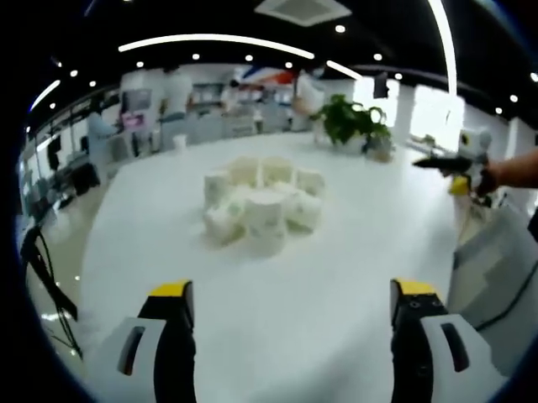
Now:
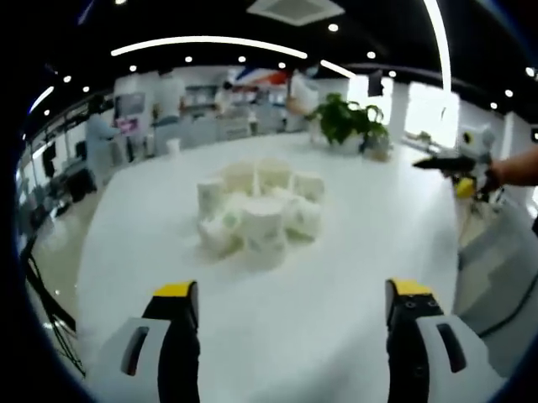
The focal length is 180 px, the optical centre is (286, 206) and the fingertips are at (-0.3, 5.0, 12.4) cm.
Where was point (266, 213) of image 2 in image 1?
[267, 202]
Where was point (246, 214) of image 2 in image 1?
[250, 204]
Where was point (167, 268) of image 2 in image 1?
[172, 254]
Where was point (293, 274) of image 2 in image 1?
[292, 262]
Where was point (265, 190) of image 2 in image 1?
[268, 183]
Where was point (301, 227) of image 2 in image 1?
[301, 219]
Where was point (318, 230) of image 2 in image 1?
[317, 222]
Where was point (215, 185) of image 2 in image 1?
[220, 177]
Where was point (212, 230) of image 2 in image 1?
[217, 218]
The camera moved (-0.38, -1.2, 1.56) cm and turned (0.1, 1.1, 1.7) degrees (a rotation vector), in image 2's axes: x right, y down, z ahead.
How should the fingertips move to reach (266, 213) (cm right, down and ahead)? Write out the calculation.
Same point in image 1: (267, 202)
Lens distortion: small
Corrected for the turn = (267, 202) rotated by (-0.1, -1.1, -1.7) degrees = (263, 203)
Parallax in y = 203 - 213 = -10 px
Pixels from centre = 203 - 206 = -3 px
Depth = (focal length * move down - pixels from centre * move ahead) / parallax = (180 * (-1.2) - (-3) * 1.56) / (-10) = (-216 - (-4.68)) / (-10) = -211.32 / (-10) = 21.1 cm
Right of the camera = (x - centre x) * depth / focal length = (266 - 286) * 21.1 / 180 = -2.3 cm
Down from the camera = (y - centre y) * depth / focal length = (213 - 206) * 21.1 / 180 = 0.8 cm
From the fingertips = (right, down, depth) - fingertips = (-2.3, 0.8, 21.1) - (-0.3, 5.0, 12.4) = (-2.0, -4.2, 8.7) cm
Between the fingers? no
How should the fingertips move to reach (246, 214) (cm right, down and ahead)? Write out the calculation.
Same point in image 1: (250, 204)
Lens distortion: small
Corrected for the turn = (250, 204) rotated by (-0.1, -1.1, -1.7) degrees = (246, 205)
Parallax in y = 205 - 214 = -9 px, too small to triangulate
Estimated depth ~ 20.9 cm
Right of the camera ~ -4.8 cm
Down from the camera ~ 0.9 cm
From the fingertips = (right, down, depth) - fingertips = (-4.8, 0.9, 20.9) - (-0.3, 5.0, 12.4) = (-4.5, -4.1, 8.5) cm
Between the fingers? no
